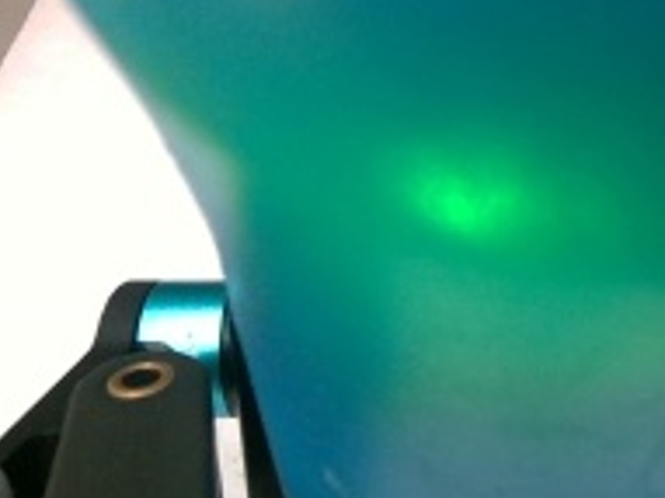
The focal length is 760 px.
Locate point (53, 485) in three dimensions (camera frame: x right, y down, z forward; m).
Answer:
(-0.021, 0.018, 0.063)

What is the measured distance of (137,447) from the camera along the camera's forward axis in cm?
6.6

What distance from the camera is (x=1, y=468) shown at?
0.077 m

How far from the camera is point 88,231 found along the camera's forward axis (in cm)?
25.0

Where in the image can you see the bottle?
(604, 130)

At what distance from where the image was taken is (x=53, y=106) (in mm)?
288

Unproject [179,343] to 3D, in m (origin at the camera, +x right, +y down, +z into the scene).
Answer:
(-0.017, 0.010, 0.089)

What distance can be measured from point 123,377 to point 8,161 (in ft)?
0.720

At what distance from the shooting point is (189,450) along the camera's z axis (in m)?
0.065

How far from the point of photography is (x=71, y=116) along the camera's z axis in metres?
0.284

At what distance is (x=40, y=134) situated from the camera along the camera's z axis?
28.0cm

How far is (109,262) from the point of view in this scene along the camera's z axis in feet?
0.792
